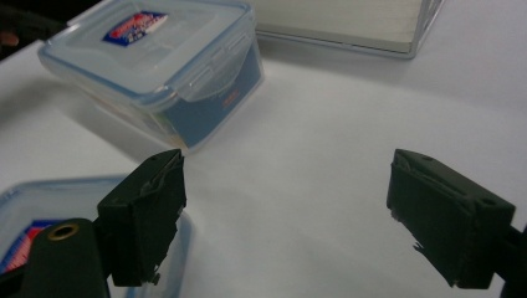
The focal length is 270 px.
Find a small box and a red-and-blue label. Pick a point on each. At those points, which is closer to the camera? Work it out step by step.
Small box: at (159, 56), depth: about 19.5 cm
Red-and-blue label: at (142, 24), depth: about 23.1 cm
Comparison: 19.5 < 23.1
Answer: small box
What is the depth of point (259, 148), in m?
0.21
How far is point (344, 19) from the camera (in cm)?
26.7
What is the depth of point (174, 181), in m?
0.08
